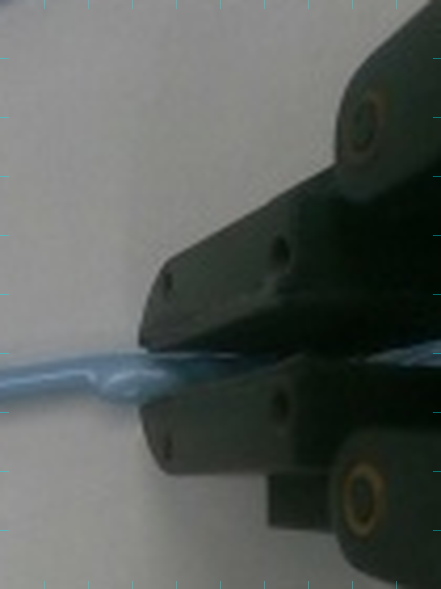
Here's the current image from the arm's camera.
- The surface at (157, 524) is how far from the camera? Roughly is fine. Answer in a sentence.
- It's about 108 mm away.
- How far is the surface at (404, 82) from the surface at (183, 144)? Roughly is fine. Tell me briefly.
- Close to 54 mm.
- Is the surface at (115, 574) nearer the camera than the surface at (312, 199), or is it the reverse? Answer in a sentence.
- That's the surface at (312, 199).
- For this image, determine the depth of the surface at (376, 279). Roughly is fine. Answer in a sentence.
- The depth is 70 mm.
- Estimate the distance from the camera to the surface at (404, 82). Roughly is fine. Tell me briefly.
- About 64 mm.
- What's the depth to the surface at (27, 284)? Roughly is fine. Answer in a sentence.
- The surface at (27, 284) sits about 112 mm away.
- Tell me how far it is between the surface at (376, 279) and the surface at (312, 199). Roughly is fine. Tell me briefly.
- About 8 mm apart.
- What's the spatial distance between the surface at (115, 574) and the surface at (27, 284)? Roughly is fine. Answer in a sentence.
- They're about 37 mm apart.
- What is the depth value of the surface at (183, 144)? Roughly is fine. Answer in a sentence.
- I'd say 115 mm.
